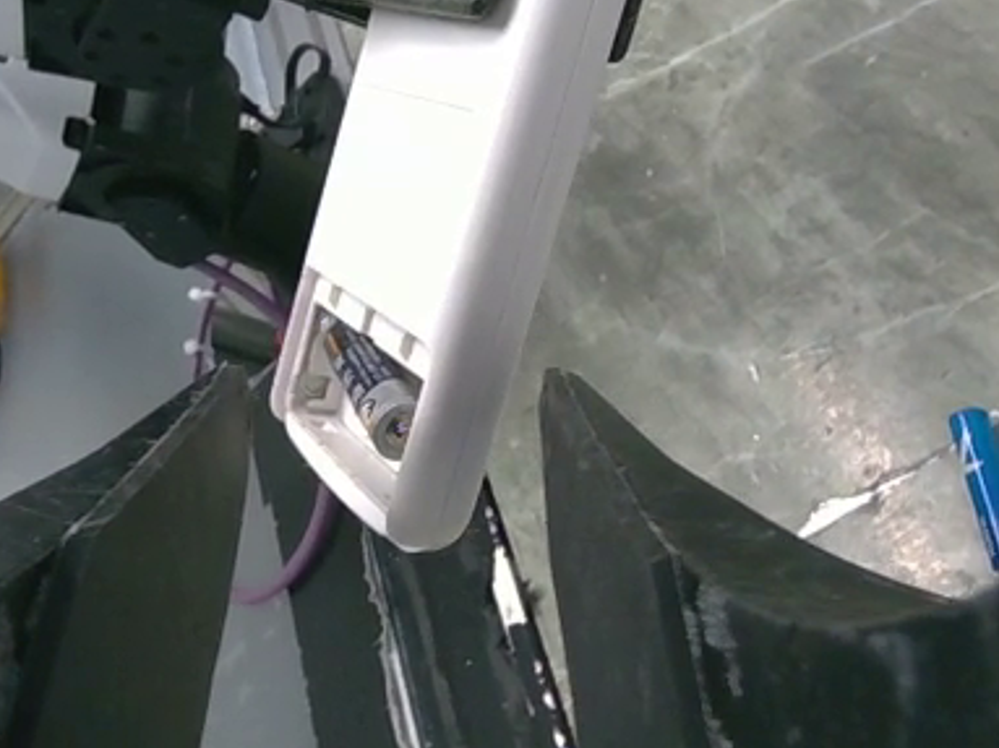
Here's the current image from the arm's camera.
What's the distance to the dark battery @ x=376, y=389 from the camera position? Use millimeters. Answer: 165mm.
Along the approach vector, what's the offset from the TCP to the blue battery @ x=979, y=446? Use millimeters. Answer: 58mm.
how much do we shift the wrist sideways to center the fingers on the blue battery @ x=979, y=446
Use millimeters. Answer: Right: 153mm.
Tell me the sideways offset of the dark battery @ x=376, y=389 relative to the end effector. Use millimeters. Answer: Left: 3mm.
